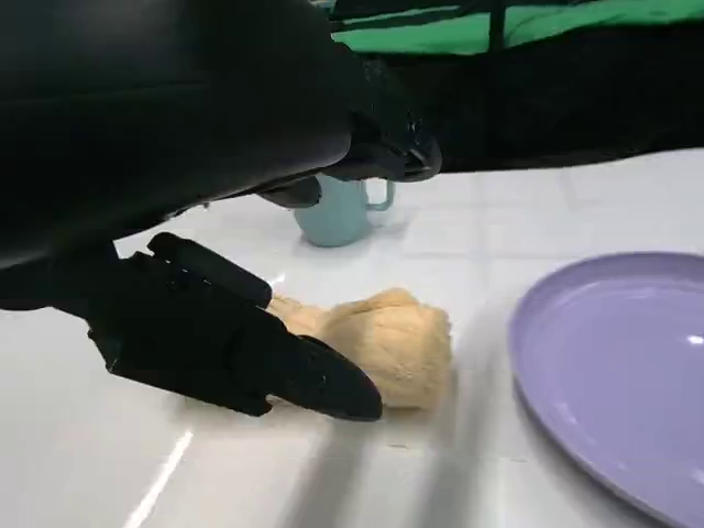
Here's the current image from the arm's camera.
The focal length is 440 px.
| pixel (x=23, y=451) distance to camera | 278 mm |
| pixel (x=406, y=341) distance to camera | 236 mm |
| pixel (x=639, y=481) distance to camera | 200 mm |
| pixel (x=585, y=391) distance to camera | 248 mm |
